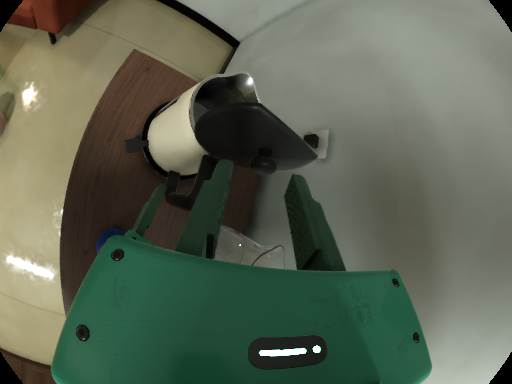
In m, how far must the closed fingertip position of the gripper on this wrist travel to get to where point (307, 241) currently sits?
0.076

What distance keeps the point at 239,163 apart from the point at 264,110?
0.091 metres

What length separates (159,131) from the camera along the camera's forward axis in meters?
0.247

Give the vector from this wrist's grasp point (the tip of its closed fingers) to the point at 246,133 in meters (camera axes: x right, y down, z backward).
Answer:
(-0.010, -0.029, 0.014)

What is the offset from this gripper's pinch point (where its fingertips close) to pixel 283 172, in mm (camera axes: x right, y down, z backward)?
(75, -40, -366)

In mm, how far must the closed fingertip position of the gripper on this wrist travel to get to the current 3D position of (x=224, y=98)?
215

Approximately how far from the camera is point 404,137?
28.7 cm

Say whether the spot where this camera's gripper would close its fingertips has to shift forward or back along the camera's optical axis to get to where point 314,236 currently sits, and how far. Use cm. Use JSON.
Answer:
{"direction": "back", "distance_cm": 6.3}

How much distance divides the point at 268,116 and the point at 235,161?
84 millimetres

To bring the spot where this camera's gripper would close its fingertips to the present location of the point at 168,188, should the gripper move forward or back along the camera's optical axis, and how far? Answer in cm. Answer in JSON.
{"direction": "forward", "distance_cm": 15.6}

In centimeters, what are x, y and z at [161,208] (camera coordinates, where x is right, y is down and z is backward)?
(-20.6, 3.6, -35.9)

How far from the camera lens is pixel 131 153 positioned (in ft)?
0.996

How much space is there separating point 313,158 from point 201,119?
0.104 meters

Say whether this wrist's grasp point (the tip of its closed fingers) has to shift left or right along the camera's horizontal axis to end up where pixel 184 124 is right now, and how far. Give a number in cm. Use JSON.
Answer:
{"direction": "left", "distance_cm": 8.8}

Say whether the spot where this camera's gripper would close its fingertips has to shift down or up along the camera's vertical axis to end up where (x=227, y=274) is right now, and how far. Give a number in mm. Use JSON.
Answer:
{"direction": "down", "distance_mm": 37}

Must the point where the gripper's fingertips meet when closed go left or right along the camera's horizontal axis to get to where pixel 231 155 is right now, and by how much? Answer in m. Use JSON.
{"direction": "left", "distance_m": 0.027}

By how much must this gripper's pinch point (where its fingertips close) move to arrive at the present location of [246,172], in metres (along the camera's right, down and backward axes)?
(-0.030, -0.040, -0.370)

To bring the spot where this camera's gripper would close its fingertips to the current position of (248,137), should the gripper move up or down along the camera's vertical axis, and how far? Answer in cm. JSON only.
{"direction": "up", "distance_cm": 2.7}

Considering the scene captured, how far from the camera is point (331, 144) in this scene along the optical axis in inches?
16.60

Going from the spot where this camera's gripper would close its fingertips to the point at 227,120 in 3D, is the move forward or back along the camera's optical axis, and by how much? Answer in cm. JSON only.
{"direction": "back", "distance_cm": 2.4}
